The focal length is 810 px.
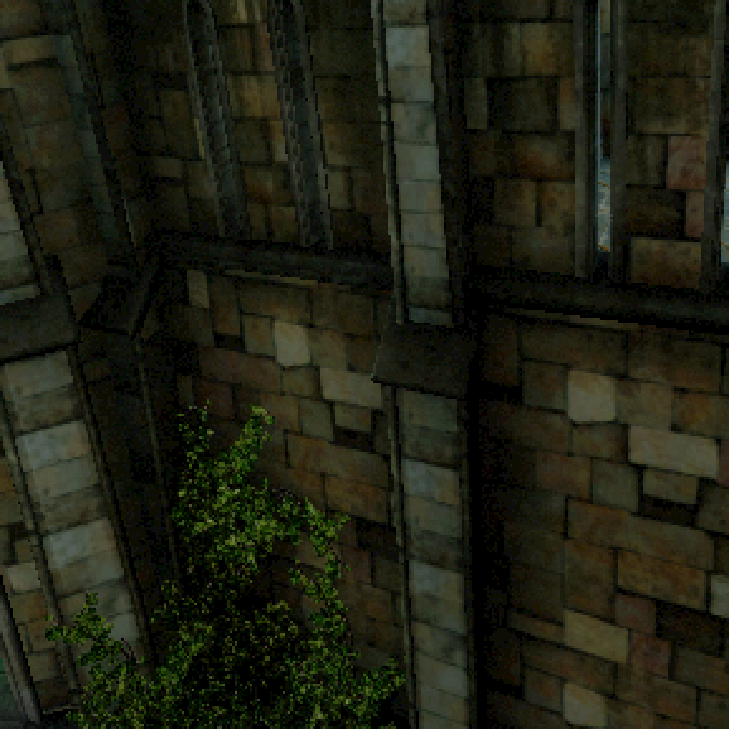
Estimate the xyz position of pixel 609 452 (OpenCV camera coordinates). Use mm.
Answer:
(2165, 722, 7466)

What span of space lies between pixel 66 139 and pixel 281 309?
277 centimetres

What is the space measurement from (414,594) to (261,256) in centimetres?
366

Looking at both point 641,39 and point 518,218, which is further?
point 518,218

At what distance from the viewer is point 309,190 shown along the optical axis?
7.65 m

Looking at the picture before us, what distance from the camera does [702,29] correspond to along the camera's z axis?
534cm

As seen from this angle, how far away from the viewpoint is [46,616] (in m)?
9.30

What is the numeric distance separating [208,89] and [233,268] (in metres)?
1.86

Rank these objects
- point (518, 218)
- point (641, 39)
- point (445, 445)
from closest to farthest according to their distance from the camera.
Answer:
point (641, 39)
point (518, 218)
point (445, 445)

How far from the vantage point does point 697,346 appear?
262 inches

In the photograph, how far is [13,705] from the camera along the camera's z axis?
36.3 feet

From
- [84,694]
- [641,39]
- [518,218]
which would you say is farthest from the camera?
[84,694]

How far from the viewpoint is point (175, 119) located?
7.79 m

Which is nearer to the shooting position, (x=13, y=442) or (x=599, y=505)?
(x=599, y=505)

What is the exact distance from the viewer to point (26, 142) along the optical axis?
769 centimetres

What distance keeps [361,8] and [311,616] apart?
6933 mm

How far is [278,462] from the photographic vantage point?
9399 mm

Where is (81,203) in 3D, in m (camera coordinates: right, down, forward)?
(-2.95, -1.70, 8.24)

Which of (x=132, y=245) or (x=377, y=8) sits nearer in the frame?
(x=377, y=8)

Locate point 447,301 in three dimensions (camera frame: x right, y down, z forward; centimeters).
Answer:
(72, -58, 702)

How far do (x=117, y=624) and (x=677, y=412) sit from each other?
649 centimetres

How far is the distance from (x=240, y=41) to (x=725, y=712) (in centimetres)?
758

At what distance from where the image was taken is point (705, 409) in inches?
271
